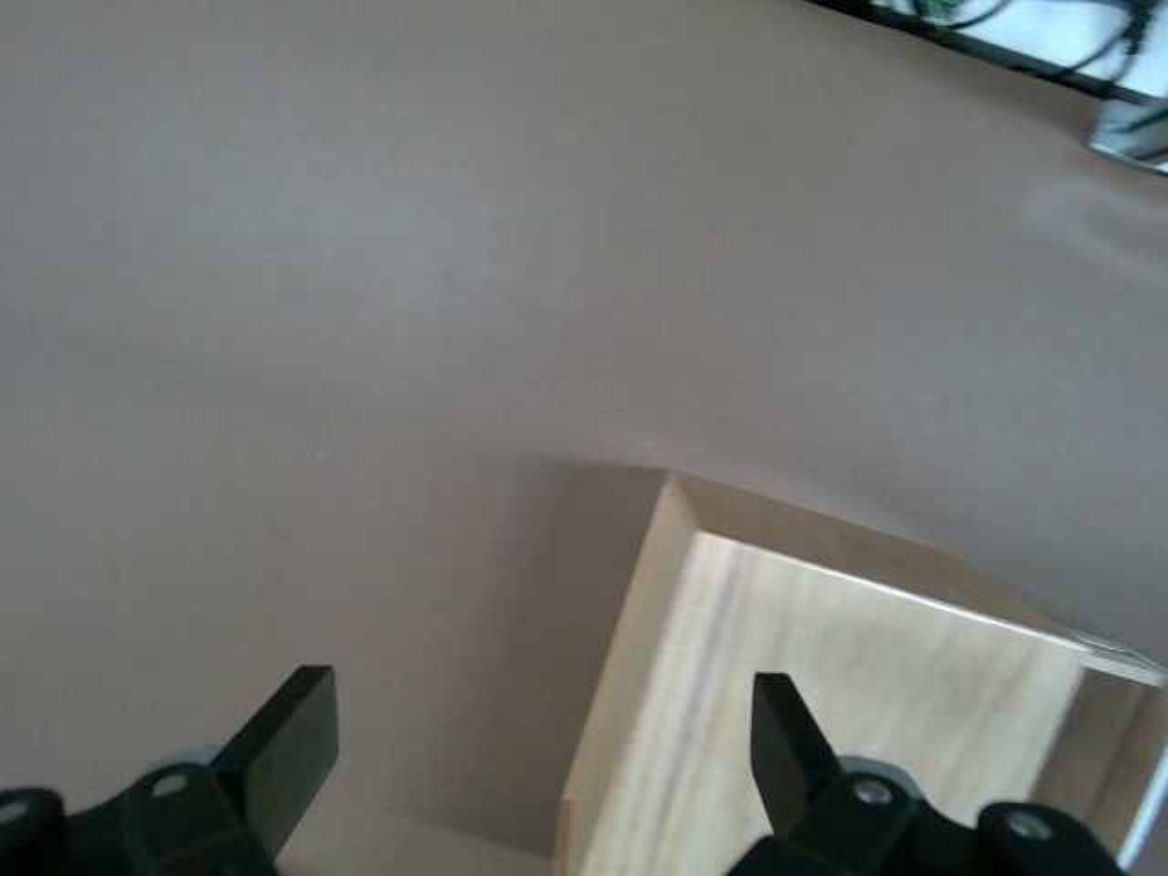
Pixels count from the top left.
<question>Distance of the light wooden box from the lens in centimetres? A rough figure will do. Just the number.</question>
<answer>44</answer>
